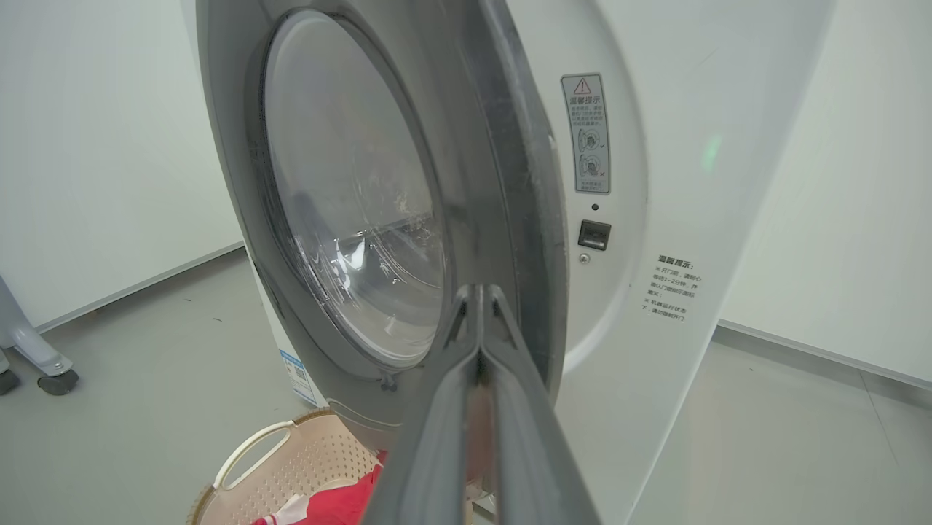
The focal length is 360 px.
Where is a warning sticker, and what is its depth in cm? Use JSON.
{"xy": [585, 131], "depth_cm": 24.3}
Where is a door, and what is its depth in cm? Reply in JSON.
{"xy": [509, 218], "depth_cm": 12.8}
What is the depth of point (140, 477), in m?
0.549
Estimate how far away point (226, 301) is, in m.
1.002
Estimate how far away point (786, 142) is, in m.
0.180
